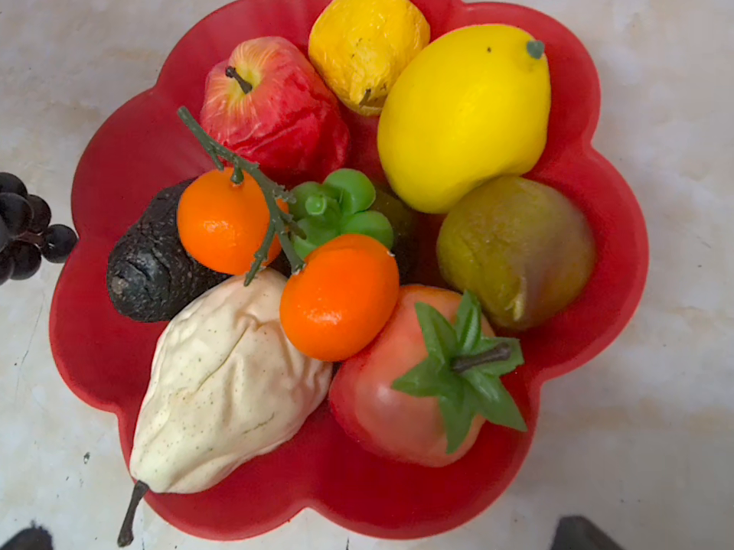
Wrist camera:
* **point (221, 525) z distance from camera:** 182 mm.
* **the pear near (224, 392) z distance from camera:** 181 mm.
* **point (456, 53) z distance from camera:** 196 mm.
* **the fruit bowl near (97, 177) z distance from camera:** 256 mm.
